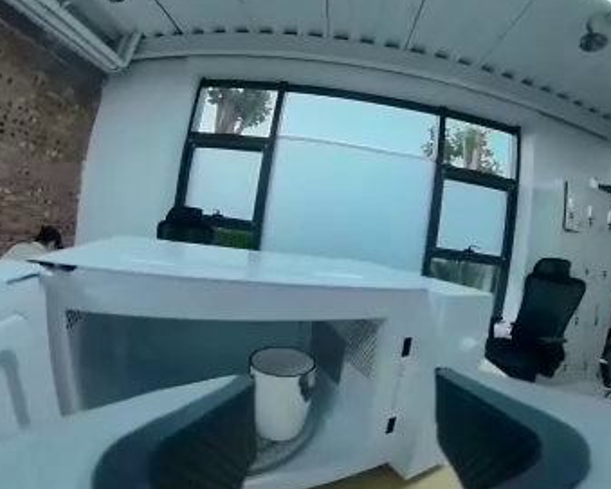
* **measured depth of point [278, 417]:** 0.9 feet
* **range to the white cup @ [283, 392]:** 0.9 feet
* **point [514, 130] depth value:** 7.9 feet
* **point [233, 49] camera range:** 7.4 feet
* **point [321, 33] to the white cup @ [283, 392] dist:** 9.2 feet
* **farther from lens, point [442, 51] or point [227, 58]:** point [227, 58]
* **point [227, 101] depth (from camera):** 8.7 feet
